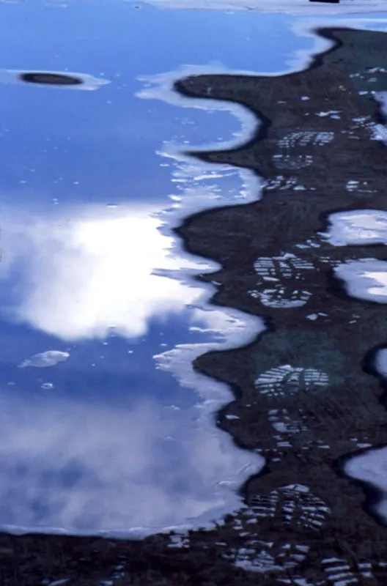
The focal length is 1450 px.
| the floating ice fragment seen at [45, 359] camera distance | 214 cm |
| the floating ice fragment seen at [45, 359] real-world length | 8 cm |
